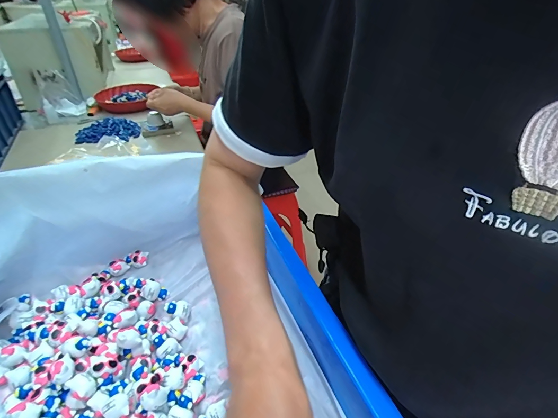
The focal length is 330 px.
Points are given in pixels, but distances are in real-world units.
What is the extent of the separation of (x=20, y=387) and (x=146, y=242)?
22.6cm

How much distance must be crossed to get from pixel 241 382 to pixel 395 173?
175 mm

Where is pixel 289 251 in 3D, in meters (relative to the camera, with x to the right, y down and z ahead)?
(0.012, 0.048, 0.375)

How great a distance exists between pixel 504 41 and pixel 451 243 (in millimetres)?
95

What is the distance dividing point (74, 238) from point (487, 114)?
49.8 centimetres

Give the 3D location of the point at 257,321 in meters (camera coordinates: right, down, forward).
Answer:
(-0.017, 0.086, 0.256)

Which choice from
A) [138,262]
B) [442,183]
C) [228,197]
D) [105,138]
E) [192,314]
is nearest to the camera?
[442,183]

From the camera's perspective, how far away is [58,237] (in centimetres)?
45.5

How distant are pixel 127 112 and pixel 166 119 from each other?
22.1 centimetres

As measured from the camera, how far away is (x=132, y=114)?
3.816 feet

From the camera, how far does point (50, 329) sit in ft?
1.23

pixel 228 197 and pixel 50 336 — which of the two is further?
pixel 50 336

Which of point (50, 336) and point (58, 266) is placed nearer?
point (50, 336)

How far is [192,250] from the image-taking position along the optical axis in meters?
0.53

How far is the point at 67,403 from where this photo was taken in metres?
0.34

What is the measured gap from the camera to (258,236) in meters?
0.32

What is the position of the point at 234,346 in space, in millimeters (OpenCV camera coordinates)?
(-33, 103, 250)

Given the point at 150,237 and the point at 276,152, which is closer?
the point at 276,152

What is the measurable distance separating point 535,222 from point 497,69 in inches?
2.68

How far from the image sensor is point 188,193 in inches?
19.35

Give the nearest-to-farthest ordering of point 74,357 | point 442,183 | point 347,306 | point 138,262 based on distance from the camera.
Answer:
1. point 442,183
2. point 347,306
3. point 74,357
4. point 138,262

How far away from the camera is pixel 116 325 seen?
1.312 ft

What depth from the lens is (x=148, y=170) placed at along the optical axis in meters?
0.45
